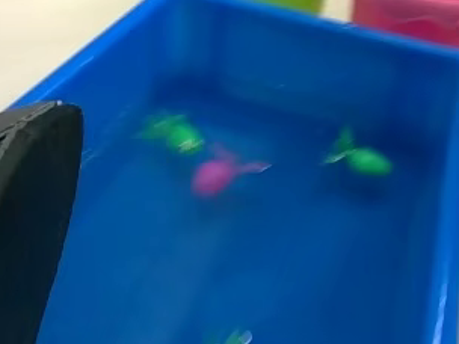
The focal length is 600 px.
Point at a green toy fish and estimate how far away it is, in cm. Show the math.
Location: (369, 162)
Opposite edges: (335, 145), (387, 173)
Span in pixels = √((387 - 335)² + (173 - 145)²) = 59 px
Physical span ≈ 3.5 cm
Distance from the camera = focal length × physical span / span in pixels = 600 × 3.5 / 59 = 35.6 cm
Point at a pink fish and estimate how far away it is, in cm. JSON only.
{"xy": [213, 174], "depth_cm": 32.9}
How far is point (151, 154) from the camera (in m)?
0.34
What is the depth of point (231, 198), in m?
0.31
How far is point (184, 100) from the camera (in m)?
0.38
